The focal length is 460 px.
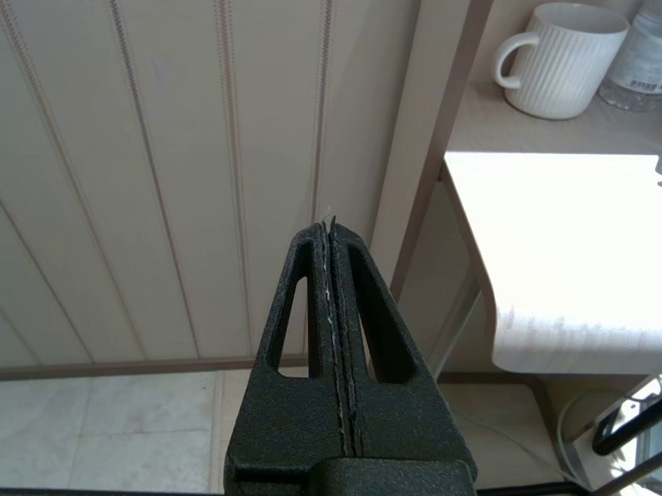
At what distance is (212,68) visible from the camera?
1.861ft

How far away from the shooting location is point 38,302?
83.7 cm

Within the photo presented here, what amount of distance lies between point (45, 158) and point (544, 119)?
0.664 metres

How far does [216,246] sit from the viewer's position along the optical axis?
789 mm

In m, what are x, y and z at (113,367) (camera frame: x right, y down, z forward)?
(-0.508, 0.281, 1.017)

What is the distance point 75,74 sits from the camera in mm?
548

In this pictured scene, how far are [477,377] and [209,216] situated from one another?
77.8cm

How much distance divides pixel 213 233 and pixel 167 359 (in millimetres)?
429

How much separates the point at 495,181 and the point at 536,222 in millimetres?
61

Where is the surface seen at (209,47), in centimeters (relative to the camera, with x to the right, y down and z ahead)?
(-14.9, -24.6, 54.9)

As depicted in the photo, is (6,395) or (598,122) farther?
(6,395)

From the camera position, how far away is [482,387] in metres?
1.125

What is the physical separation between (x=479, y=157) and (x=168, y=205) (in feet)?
1.540

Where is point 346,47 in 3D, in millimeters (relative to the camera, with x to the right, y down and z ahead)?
(19, -246, 569)

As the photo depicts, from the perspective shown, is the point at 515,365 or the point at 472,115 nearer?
the point at 515,365

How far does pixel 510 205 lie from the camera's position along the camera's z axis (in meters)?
0.432

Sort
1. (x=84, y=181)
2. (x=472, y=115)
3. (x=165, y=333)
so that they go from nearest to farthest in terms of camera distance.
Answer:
(x=472, y=115) → (x=84, y=181) → (x=165, y=333)

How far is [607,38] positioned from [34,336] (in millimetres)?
1079

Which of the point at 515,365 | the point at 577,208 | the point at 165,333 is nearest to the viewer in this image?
the point at 515,365

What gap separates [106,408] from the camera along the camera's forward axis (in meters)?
0.981

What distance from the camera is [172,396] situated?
3.312 feet

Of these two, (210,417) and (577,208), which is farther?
(210,417)

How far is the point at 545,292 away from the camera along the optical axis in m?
0.366
